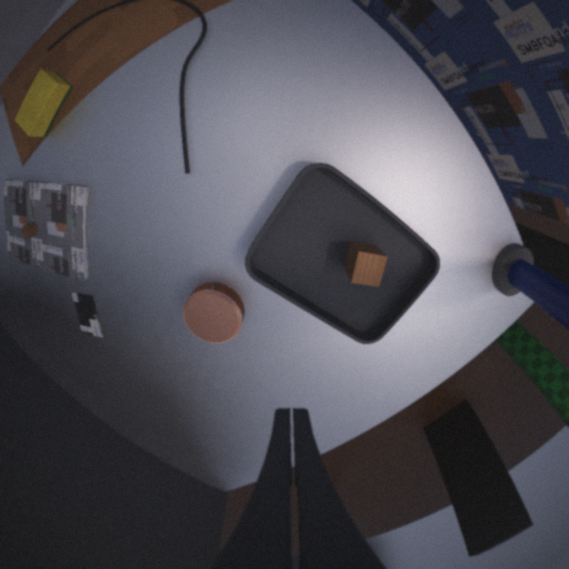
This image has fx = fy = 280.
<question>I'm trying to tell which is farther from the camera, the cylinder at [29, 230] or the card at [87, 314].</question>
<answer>card</answer>
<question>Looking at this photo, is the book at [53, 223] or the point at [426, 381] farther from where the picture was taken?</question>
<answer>point at [426, 381]</answer>
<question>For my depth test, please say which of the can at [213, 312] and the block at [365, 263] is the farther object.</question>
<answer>can</answer>
